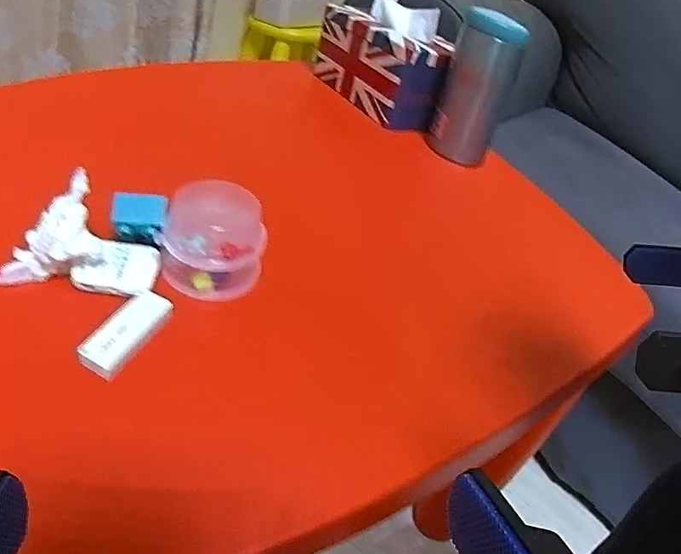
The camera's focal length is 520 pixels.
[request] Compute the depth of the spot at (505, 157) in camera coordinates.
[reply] 0.701 meters
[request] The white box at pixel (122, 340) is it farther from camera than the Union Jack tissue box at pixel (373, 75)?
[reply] no
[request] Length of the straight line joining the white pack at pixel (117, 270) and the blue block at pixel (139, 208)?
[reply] 0.040 meters
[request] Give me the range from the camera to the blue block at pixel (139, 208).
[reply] 0.291 meters
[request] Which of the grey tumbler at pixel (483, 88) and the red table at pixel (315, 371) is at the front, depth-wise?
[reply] the red table
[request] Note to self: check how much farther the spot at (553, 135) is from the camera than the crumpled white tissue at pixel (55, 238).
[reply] 0.617 meters
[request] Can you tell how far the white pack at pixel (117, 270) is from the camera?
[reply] 0.280 meters
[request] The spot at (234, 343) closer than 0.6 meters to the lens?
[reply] yes
